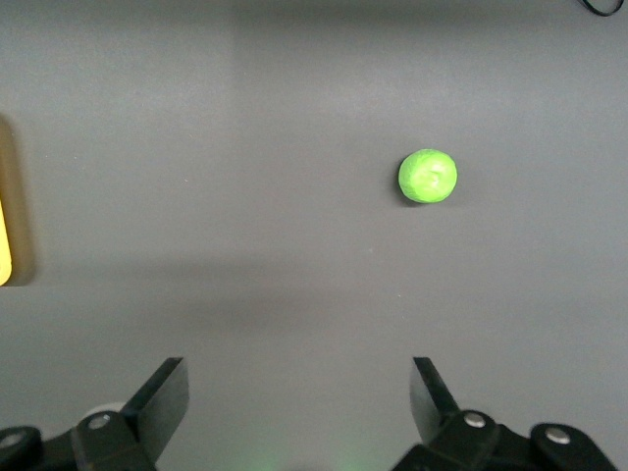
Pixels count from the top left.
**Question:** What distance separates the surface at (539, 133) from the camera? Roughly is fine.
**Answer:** 53 centimeters.

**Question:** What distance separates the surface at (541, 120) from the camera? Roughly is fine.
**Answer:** 53 centimeters.

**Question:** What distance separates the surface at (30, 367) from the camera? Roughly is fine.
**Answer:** 62 centimeters.

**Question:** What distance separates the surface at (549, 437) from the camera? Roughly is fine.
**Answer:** 9 centimeters.

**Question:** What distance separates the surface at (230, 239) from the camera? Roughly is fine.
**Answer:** 57 centimeters.

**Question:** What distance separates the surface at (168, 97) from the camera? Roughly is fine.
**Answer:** 53 centimeters.

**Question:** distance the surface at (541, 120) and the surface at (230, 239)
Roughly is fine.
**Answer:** 48 centimeters.

